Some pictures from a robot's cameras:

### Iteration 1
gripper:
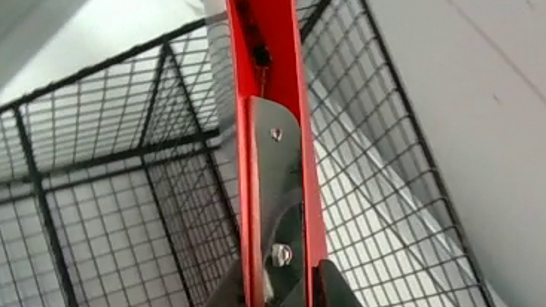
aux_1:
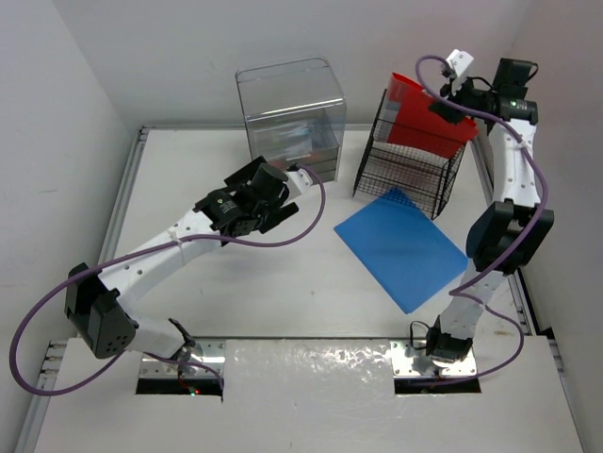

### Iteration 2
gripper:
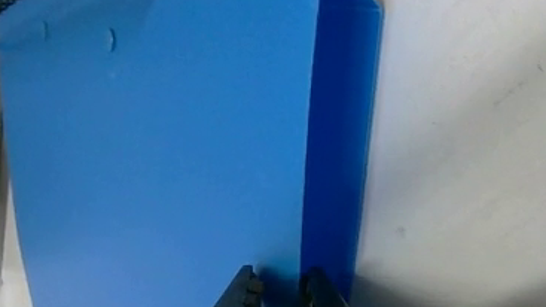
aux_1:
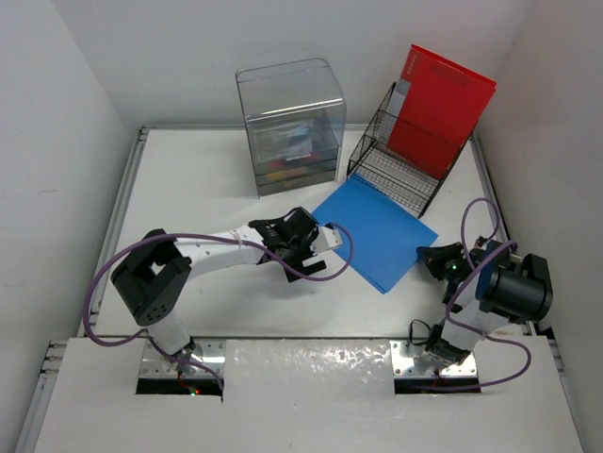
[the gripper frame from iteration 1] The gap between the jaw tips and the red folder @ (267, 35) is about 6.2 cm.
